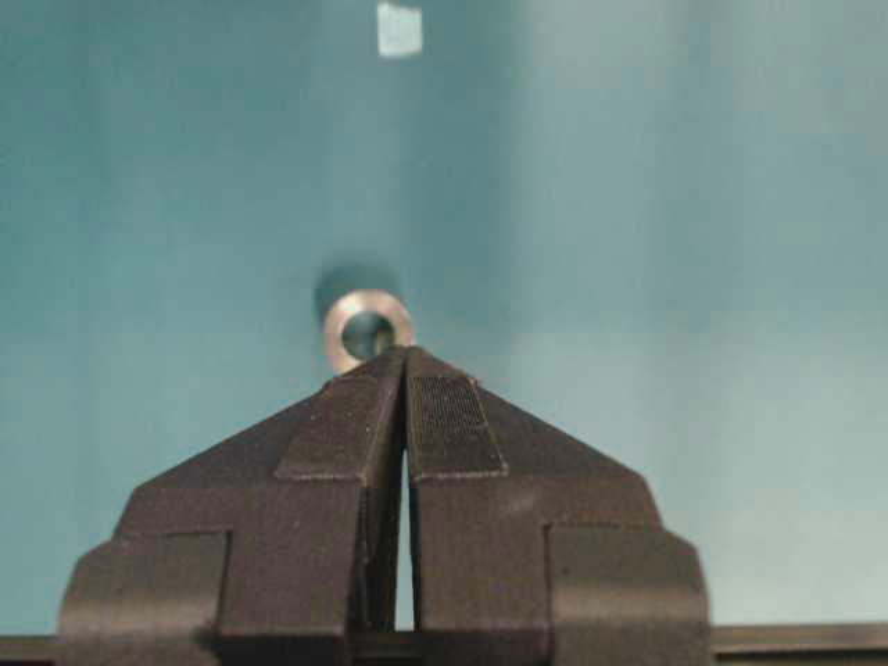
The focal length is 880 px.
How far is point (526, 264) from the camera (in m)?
0.23
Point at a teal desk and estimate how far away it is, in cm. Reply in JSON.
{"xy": [668, 251], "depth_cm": 23.3}
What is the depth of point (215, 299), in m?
0.23
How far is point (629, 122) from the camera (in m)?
0.23
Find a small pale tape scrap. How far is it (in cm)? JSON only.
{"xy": [398, 31], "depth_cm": 22.2}
